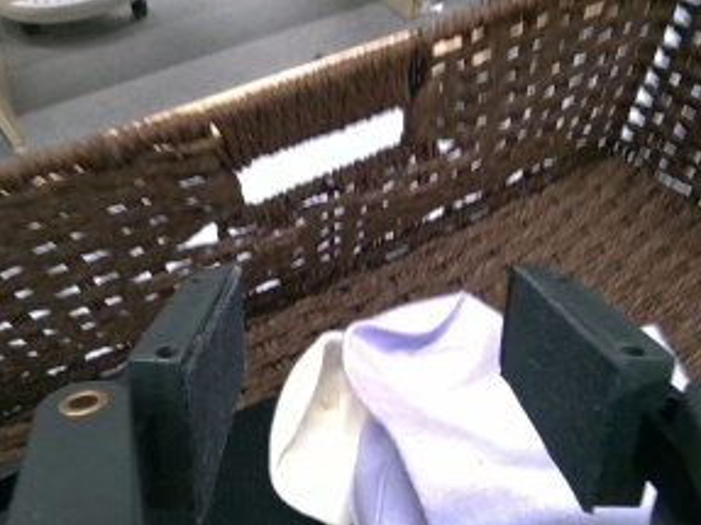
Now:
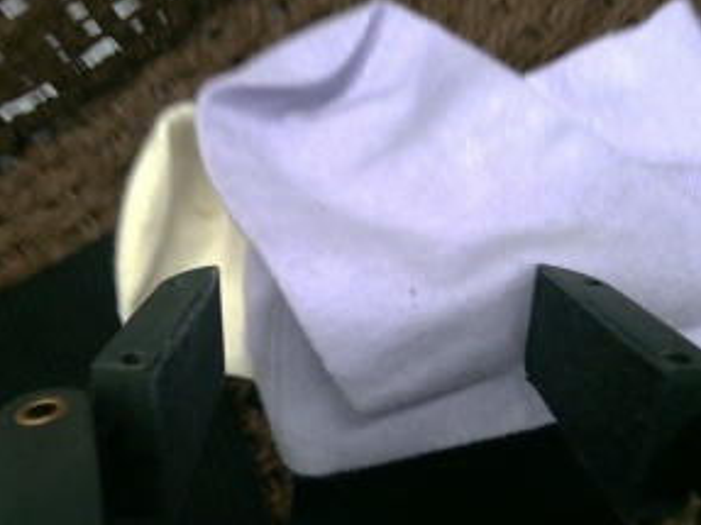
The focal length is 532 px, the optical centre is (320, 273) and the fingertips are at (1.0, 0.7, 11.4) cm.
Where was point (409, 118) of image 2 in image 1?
[477, 367]
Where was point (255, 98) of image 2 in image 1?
[380, 336]
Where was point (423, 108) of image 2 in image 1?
[488, 362]
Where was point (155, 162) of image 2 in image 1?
[313, 362]
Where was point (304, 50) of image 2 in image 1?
[414, 312]
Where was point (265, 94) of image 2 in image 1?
[386, 334]
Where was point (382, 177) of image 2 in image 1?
[458, 398]
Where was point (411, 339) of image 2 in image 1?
[478, 492]
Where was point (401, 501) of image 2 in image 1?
out of view
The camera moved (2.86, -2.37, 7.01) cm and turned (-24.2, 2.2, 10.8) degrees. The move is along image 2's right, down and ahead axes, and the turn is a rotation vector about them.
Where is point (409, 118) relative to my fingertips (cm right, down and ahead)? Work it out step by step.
In image 1: (477, 367)
Lens distortion: small
Corrected for the turn = (477, 367) rotated by (24.2, -2.2, -10.8) degrees = (452, 110)
Shift in x = 452 - 409 = 43 px
Pixels from centre = 452 - 320 = 132 px
Depth = (focal length * move right - pixels from centre * move ahead) / shift = (532 * 2.86 - 132 * 7.01) / 43 = (1521.52 - 925.32) / 43 = 596.2 / 43 = 13.9 cm
Right of the camera = (x - centre x) * depth / focal length = (409 - 320) * 13.9 / 532 = 2.3 cm
Down from the camera = (y - centre y) * depth / focal length = (118 - 273) * 13.9 / 532 = -4.0 cm
From the fingertips = (right, down, depth) - fingertips = (2.3, -4.0, 13.9) - (1.0, 0.7, 11.4) = (1.3, -4.7, 2.5) cm
Would the fingertips close on that exact spot? no
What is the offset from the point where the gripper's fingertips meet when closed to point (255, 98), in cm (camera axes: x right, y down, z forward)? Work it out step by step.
In image 1: (380, 336)
Lens distortion: small
Corrected for the turn = (380, 336) rotated by (24.2, -2.2, -10.8) degrees = (351, 96)
Shift in x = 351 - 255 = 96 px
Pixels from centre = 351 - 320 = 31 px
Depth = (focal length * move right - pixels from centre * move ahead) / shift = (532 * 2.86 - 31 * 7.01) / 96 = (1521.52 - 217.31) / 96 = 1304.21 / 96 = 13.6 cm
Right of the camera = (x - centre x) * depth / focal length = (255 - 320) * 13.6 / 532 = -1.7 cm
Down from the camera = (y - centre y) * depth / focal length = (98 - 273) * 13.6 / 532 = -4.5 cm
From the fingertips = (right, down, depth) - fingertips = (-1.7, -4.5, 13.6) - (1.0, 0.7, 11.4) = (-2.7, -5.2, 2.2) cm
Would the fingertips close on that exact spot? no
